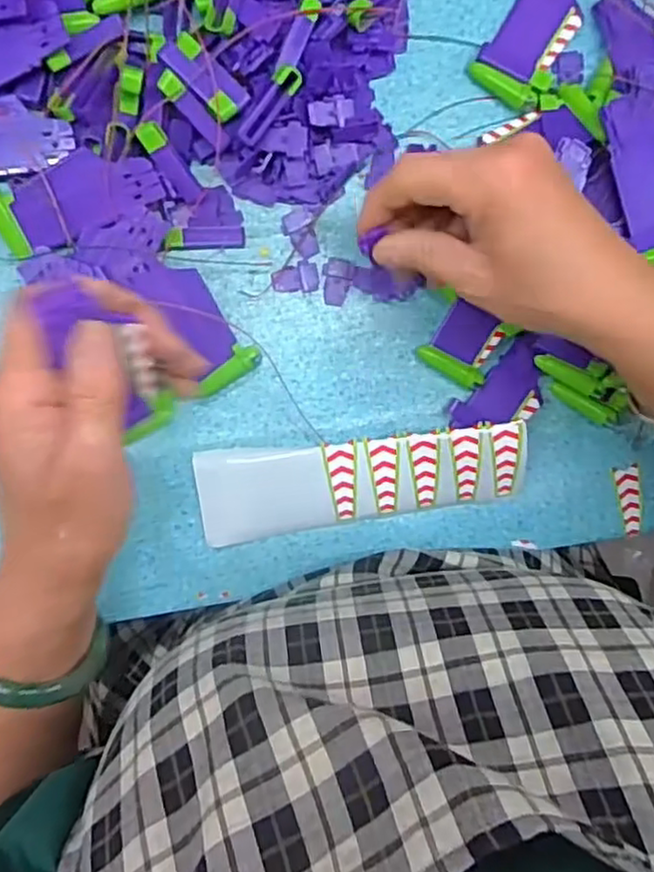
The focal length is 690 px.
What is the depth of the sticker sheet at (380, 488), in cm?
40.9
